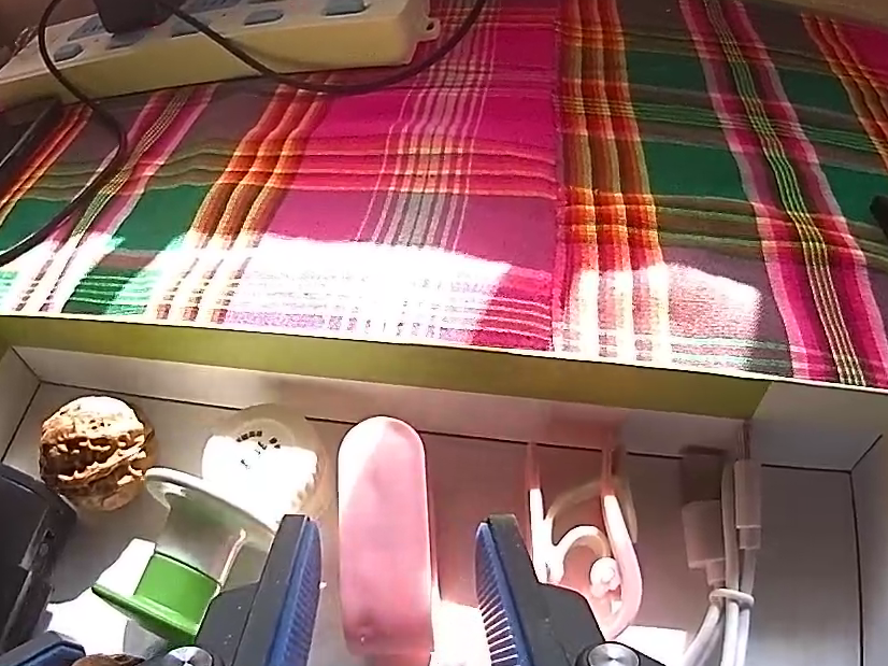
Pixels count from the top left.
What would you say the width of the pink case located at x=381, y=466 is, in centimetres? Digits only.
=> 1.7
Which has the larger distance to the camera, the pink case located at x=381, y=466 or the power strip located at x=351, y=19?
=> power strip
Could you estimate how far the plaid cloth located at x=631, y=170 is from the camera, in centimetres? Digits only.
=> 21.9
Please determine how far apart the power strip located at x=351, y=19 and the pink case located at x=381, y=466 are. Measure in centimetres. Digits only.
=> 22.3
